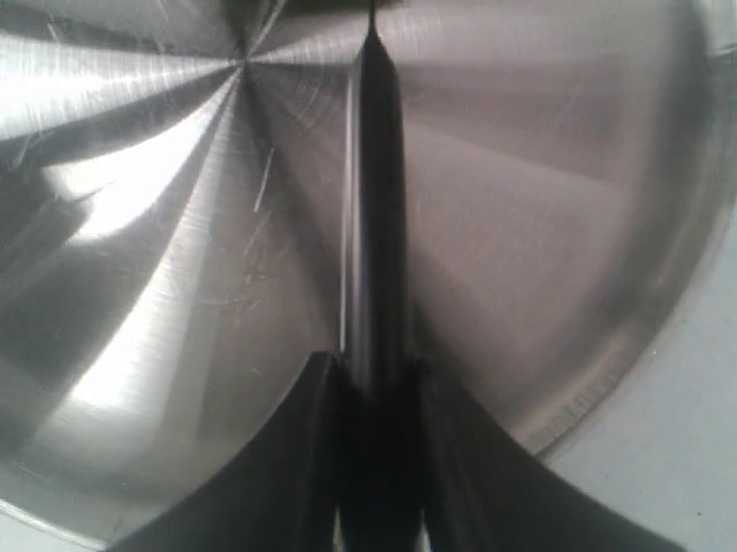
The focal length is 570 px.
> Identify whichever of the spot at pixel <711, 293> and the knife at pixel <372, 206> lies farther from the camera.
the spot at pixel <711, 293>
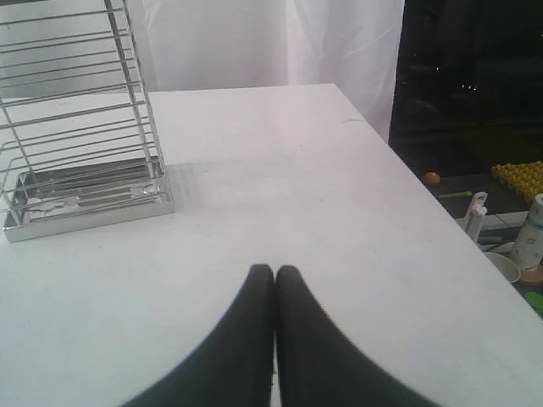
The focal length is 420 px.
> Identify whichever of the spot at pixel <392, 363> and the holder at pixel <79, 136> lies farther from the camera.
the holder at pixel <79, 136>
